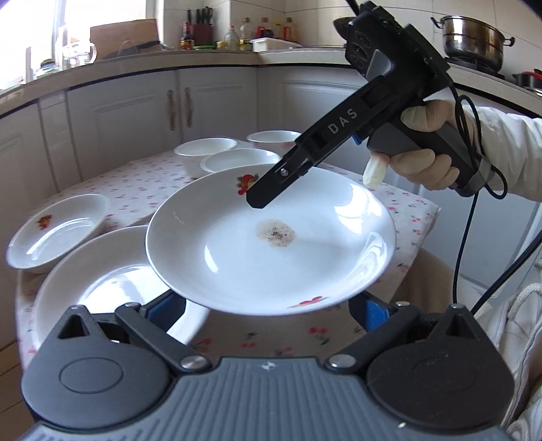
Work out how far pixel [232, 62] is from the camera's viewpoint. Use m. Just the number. 0.771
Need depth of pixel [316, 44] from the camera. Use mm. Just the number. 1115
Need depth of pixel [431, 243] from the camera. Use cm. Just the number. 72.8
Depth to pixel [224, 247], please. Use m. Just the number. 0.187
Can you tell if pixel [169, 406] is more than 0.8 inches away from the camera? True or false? true
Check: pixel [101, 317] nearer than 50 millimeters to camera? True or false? false
